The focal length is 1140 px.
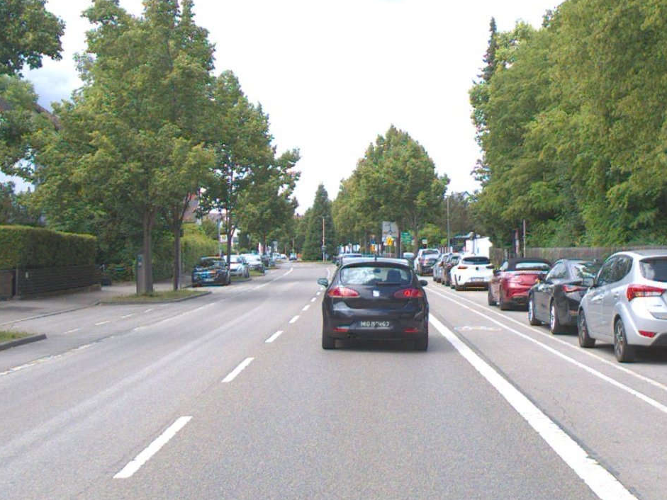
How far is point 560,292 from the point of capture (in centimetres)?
2225

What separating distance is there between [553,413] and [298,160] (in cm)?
5986

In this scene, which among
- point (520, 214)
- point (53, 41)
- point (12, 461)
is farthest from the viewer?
point (520, 214)

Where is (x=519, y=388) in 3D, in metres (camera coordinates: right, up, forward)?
(2.14, -1.52, 13.11)

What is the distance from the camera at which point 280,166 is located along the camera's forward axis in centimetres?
7028

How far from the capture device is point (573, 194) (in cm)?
4647

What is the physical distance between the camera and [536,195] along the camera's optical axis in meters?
52.6

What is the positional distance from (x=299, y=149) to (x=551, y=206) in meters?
21.2

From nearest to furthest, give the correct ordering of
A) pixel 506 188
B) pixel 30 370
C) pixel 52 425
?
1. pixel 52 425
2. pixel 30 370
3. pixel 506 188

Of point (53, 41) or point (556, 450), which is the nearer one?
point (556, 450)

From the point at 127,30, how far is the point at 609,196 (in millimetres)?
17962

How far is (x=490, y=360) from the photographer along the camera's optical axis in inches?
647

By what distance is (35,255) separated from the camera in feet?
132

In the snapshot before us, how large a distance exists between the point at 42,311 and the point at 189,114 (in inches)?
404

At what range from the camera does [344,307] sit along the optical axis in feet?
57.6

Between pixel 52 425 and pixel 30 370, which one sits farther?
pixel 30 370

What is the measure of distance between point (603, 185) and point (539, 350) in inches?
824

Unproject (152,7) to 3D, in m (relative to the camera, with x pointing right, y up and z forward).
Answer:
(-6.28, 8.01, 40.06)

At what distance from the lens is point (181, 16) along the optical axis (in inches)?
1619

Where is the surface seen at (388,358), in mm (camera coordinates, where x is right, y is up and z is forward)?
(818, -1528, 16784)

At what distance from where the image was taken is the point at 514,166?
60.5 metres

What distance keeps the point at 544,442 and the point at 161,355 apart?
9541mm

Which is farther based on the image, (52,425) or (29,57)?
(29,57)
